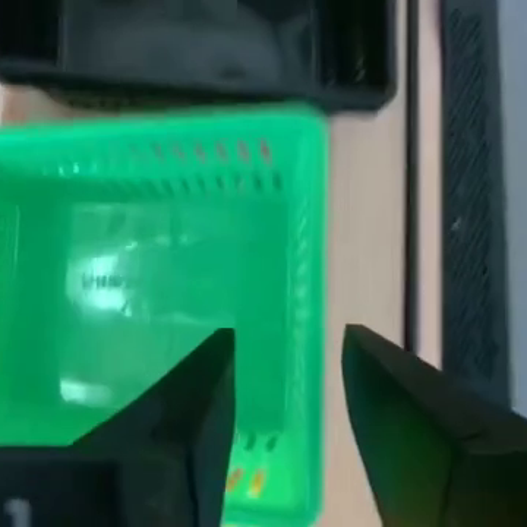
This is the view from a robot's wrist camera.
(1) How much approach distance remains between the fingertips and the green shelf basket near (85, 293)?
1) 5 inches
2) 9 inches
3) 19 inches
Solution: 1
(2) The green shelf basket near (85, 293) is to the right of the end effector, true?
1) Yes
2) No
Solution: 2
